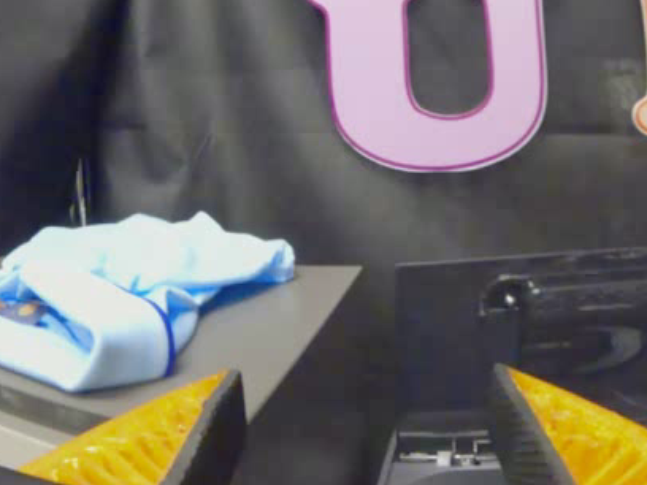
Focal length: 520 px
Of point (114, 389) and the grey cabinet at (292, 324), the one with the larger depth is the grey cabinet at (292, 324).
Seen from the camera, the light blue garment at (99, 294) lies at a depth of 8 inches.
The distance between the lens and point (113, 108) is 27 inches.
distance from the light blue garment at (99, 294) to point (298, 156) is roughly 19 inches
